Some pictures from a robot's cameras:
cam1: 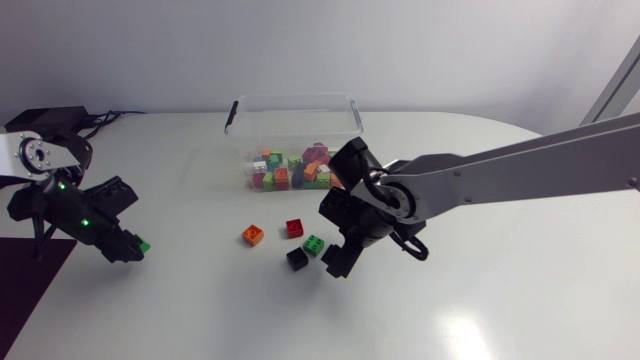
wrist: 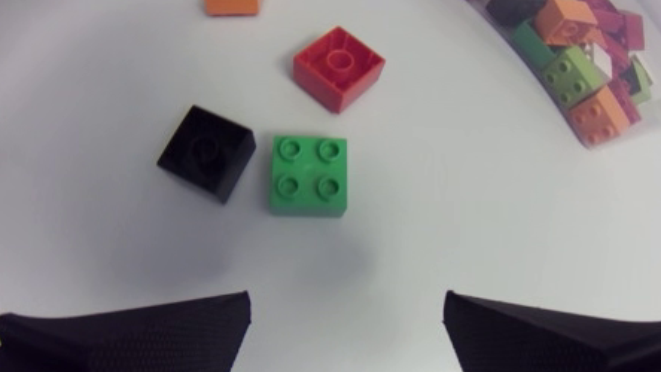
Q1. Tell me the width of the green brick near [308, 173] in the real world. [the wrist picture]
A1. 1.2 inches

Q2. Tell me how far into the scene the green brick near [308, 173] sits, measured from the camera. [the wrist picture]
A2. 5.4 inches

